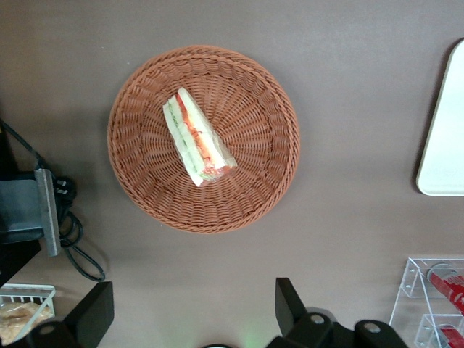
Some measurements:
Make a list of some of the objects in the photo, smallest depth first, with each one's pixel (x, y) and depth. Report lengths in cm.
1. wrapped sandwich: [204, 156], 37.3 cm
2. brown wicker basket: [246, 105], 44.9 cm
3. white tray: [441, 172], 50.4 cm
4. red beverage can: [442, 276], 56.8 cm
5. white plastic basket: [43, 295], 57.4 cm
6. clear acrylic rack: [418, 312], 61.9 cm

